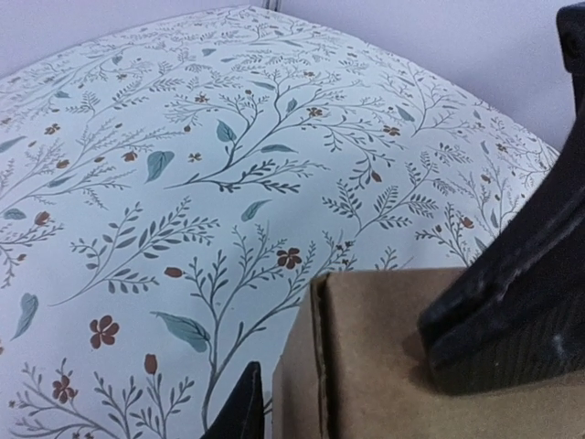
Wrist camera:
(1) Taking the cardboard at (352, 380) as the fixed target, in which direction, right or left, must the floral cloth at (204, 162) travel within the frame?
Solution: right
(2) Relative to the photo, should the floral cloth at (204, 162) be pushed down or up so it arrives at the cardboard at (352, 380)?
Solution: down
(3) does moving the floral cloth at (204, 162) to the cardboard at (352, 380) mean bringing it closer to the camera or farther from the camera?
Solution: closer
